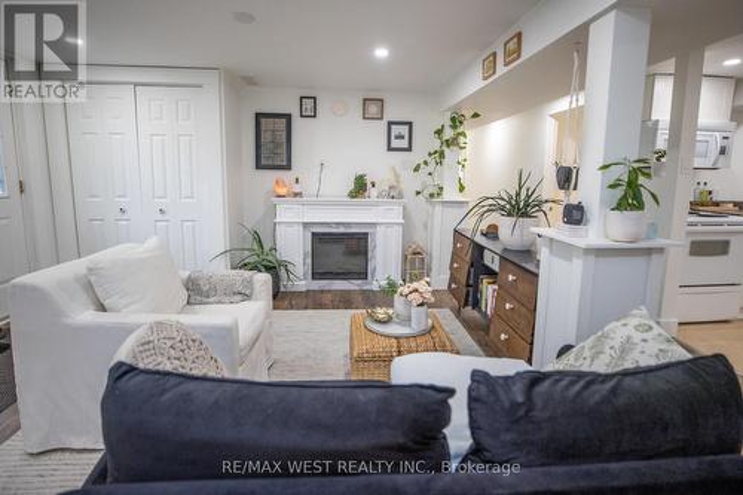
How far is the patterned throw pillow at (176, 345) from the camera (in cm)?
121.3
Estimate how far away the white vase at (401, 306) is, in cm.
244.5
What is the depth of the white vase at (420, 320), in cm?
233.4
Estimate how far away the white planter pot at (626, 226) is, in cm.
183.5
